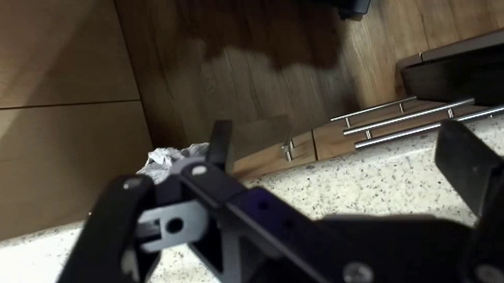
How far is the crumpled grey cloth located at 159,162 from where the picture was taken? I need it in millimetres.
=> The depth is 508 mm.
